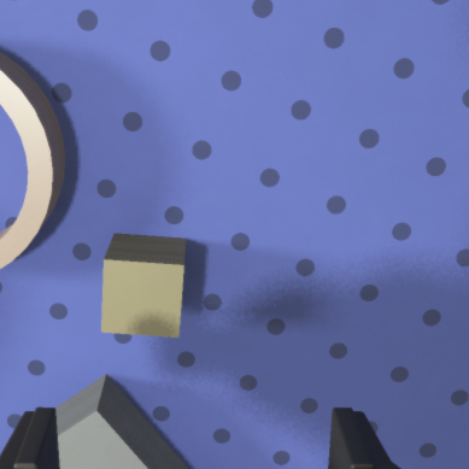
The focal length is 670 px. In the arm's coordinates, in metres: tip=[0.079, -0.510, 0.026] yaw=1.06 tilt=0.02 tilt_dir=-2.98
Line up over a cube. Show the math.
Cube: pixel (142, 285)
Spot straight below the gripper: (197, 283)
Gap right in the picture ~ -0.021 m
Gap up in the picture ~ 0.012 m
Picture right, in the arm's axes = (cos(yaw), sin(yaw)) = (cos(1.06), sin(1.06)) = (0.489, 0.872)
Picture up, in the arm's axes = (-sin(yaw), cos(yaw)) = (-0.872, 0.489)
Move = gap right * picture right + gap up * picture up = -0.021 * (0.489, 0.872) + 0.012 * (-0.872, 0.489) = (-0.021, -0.012) m
New position = tip + move = (0.079, -0.510) + (-0.021, -0.012) = (0.058, -0.522) m
Length of the move = sqrt((-0.021)**2 + (-0.012)**2) = 0.024 m
Lined up before the move (within 0.02 m)? 0.024 >= 0.02, so no
